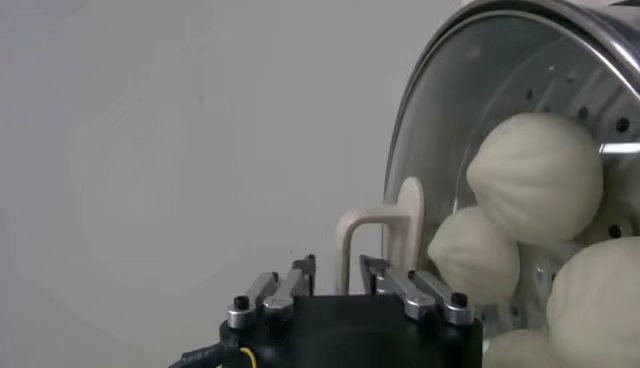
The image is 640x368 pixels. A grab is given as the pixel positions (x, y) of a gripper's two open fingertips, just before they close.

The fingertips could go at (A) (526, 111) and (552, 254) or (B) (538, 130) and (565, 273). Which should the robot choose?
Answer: A

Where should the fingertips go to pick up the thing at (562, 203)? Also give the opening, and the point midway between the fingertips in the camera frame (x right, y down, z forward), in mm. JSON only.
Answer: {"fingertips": [[531, 255], [539, 101]], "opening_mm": 89, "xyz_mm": [124, -6, 189]}

